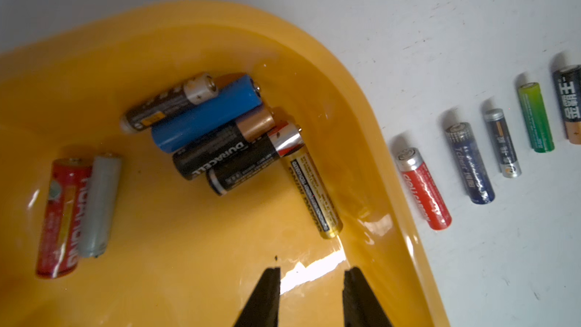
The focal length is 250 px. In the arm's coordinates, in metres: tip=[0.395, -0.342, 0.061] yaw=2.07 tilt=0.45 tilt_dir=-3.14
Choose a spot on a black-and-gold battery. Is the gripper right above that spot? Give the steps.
Black-and-gold battery: pixel (571, 84)
Where the gripper would land: (298, 230)
Error right in the picture ≈ 0.176 m
Error up in the picture ≈ 0.077 m
Picture right, in the arm's axes = (cos(yaw), sin(yaw)) = (cos(2.07), sin(2.07)) = (-0.479, 0.878)
Picture up, in the arm's axes = (-sin(yaw), cos(yaw)) = (-0.878, -0.479)
Move = error right * picture right + error up * picture up = 0.176 * (-0.479, 0.878) + 0.077 * (-0.878, -0.479) = (-0.152, 0.118) m
Goal = tip + move = (0.395, -0.342) + (-0.152, 0.118) = (0.243, -0.224) m
Distance to move = sqrt((-0.152)^2 + 0.118^2) = 0.192 m
Lined up (within 0.02 m)? 0.192 >= 0.02, so no
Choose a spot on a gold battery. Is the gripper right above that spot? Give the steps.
Gold battery: pixel (299, 163)
Where the gripper would land: (298, 230)
Error right in the picture ≈ 0.000 m
Error up in the picture ≈ 0.037 m
Picture right, in the arm's axes = (cos(yaw), sin(yaw)) = (cos(2.07), sin(2.07)) = (-0.479, 0.878)
Picture up, in the arm's axes = (-sin(yaw), cos(yaw)) = (-0.878, -0.479)
Move = error right * picture right + error up * picture up = 0.000 * (-0.479, 0.878) + 0.037 * (-0.878, -0.479) = (-0.032, -0.018) m
Goal = tip + move = (0.395, -0.342) + (-0.032, -0.018) = (0.363, -0.360) m
Distance to move = sqrt((-0.032)^2 + (-0.018)^2) = 0.037 m
Lined up (within 0.02 m)? 0.037 >= 0.02, so no
